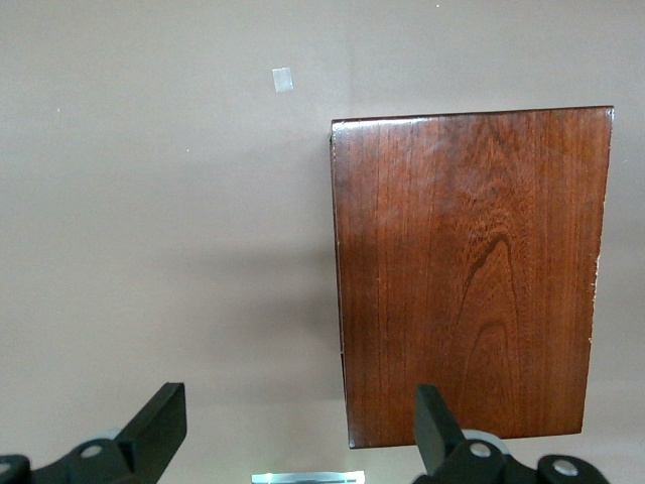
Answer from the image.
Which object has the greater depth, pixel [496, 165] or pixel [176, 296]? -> pixel [176, 296]
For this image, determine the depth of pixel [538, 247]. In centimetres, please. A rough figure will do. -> 37 centimetres
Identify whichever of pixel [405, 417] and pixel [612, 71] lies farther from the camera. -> pixel [612, 71]
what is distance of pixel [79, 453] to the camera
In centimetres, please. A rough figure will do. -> 11 centimetres
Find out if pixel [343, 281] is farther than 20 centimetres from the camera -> yes
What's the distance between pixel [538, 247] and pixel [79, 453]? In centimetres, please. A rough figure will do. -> 39 centimetres
